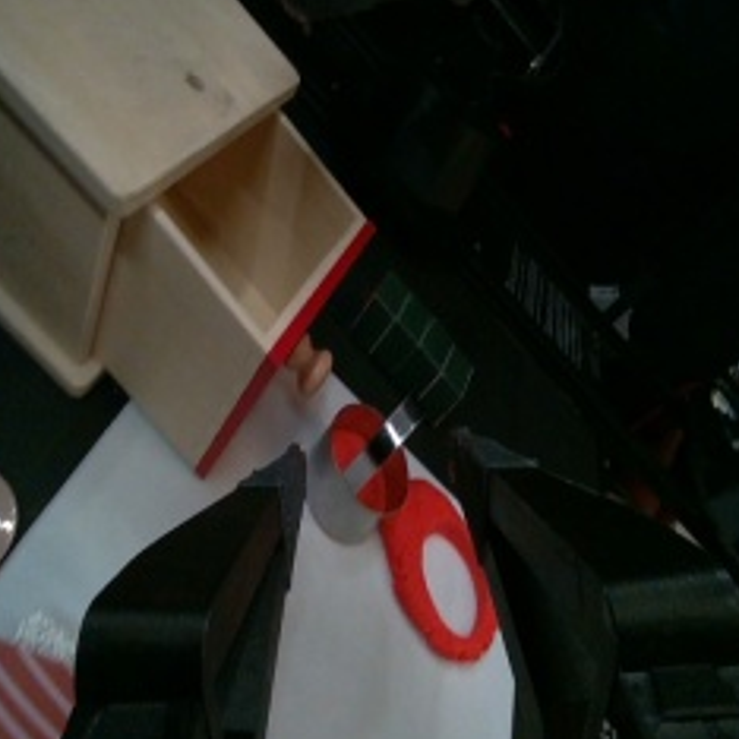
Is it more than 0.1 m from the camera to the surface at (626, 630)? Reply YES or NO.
NO
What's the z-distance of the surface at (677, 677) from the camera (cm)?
~7.0 cm
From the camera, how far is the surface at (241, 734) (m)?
~0.097 m
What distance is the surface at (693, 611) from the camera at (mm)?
~71 mm
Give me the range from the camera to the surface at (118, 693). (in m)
~0.068 m
